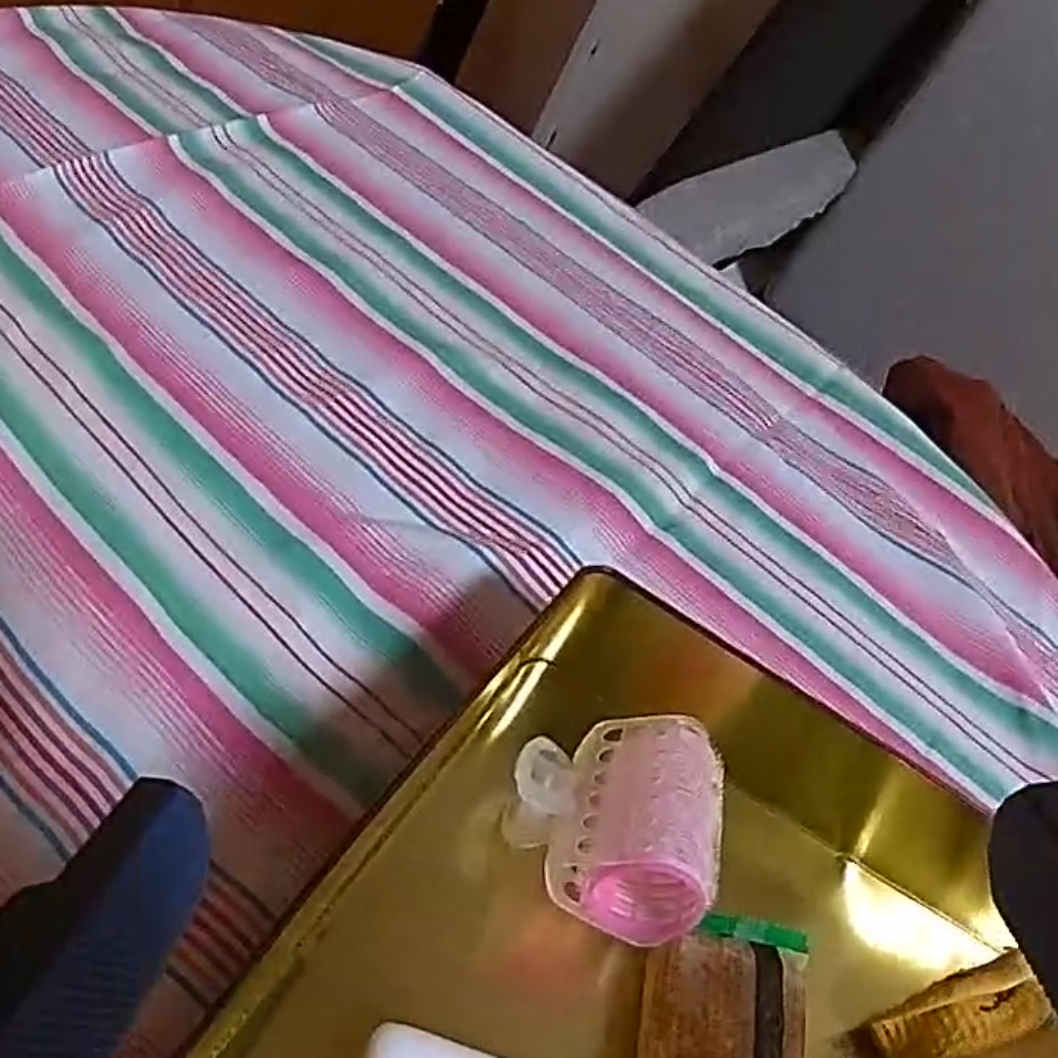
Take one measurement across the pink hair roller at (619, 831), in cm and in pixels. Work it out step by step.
True size ≈ 5.9 cm
Opposite edges: (508, 831), (720, 831)
Apparent size = 720 − 508 = 212 px
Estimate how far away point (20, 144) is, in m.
0.378
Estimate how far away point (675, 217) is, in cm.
64.1
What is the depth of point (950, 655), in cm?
40.6
